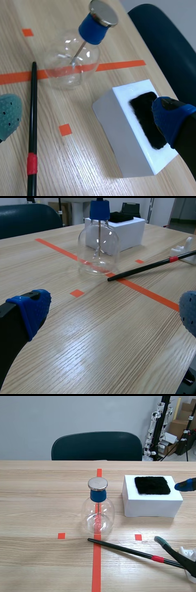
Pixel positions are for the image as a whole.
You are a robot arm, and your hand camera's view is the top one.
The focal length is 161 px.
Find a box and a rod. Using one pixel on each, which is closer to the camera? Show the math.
Box: at (122, 127), depth ≈ 27.5 cm
Rod: at (32, 122), depth ≈ 24.3 cm
Comparison: 24.3 < 27.5
Closer to the camera: rod
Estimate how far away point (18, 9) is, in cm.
34.1
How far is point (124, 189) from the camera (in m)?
0.290
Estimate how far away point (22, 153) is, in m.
0.233
